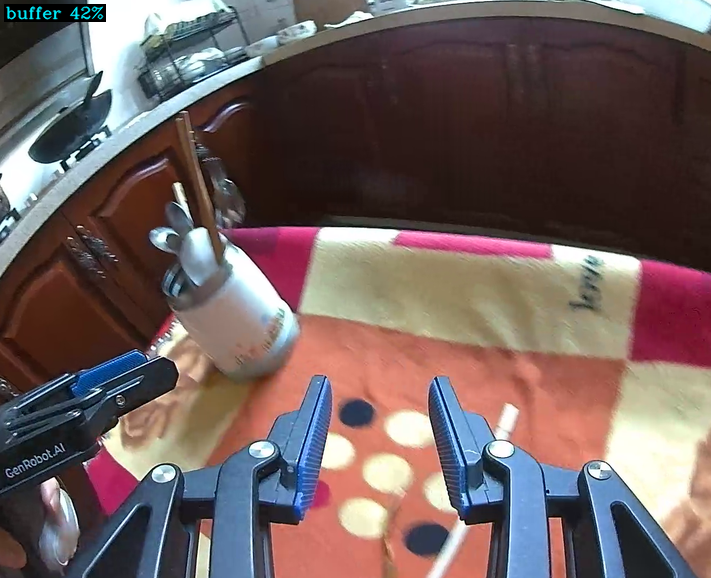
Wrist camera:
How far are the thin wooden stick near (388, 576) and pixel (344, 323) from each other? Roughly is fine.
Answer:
Roughly 243 millimeters.
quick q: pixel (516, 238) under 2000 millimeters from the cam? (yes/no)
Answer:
Yes.
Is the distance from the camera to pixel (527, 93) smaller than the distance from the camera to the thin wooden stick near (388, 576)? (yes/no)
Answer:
No.
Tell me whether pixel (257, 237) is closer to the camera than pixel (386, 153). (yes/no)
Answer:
Yes.
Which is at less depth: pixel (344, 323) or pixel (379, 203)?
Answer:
Pixel (344, 323).
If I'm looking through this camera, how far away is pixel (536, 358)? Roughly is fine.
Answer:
Roughly 249 millimeters.
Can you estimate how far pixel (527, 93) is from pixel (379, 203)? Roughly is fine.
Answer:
Roughly 674 millimeters.
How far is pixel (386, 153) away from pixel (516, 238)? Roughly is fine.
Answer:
Roughly 515 millimeters.
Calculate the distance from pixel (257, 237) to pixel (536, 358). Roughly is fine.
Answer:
Roughly 368 millimeters.
